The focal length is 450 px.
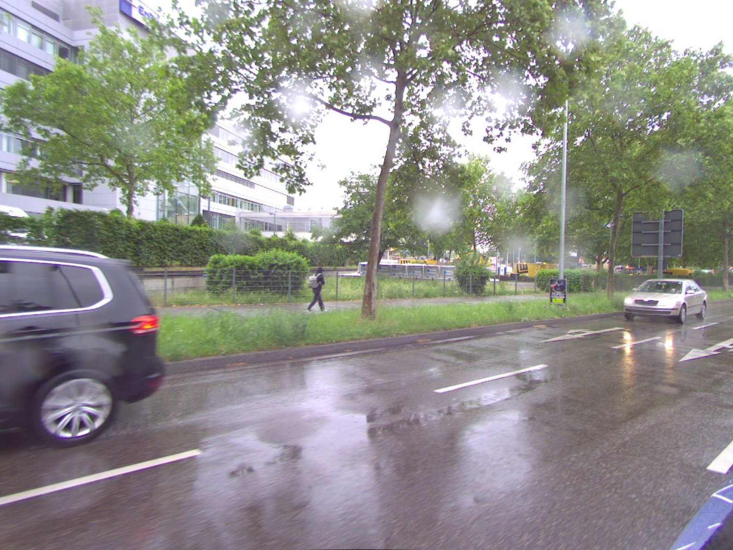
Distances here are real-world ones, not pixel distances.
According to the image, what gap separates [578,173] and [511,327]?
44.5 ft

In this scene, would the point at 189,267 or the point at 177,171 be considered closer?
the point at 189,267

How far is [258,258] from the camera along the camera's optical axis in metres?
19.6

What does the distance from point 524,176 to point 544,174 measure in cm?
93

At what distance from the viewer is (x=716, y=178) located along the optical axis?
21.2m

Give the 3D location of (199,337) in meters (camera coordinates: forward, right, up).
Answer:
(7.82, -2.87, -1.03)

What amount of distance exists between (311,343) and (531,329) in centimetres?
747

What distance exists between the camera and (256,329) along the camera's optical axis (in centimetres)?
803

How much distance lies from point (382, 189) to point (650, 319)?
399 inches

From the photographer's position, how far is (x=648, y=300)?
603 inches

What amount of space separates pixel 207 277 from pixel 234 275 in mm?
2225

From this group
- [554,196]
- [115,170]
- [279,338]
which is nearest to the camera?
[279,338]

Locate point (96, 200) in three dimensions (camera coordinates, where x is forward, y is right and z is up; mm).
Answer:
(49700, -29695, 7960)

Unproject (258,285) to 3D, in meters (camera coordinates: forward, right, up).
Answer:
(19.61, -4.69, -0.42)

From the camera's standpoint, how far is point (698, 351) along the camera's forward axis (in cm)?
910

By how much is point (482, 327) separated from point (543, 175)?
13146mm

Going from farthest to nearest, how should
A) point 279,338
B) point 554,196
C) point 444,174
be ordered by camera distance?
point 554,196
point 444,174
point 279,338

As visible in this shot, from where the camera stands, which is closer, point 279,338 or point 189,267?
point 279,338

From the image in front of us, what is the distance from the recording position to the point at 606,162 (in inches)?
853

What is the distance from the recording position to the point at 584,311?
631 inches

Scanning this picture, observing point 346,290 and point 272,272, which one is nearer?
point 272,272

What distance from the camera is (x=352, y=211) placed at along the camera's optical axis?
31221 mm

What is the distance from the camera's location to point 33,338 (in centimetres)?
370
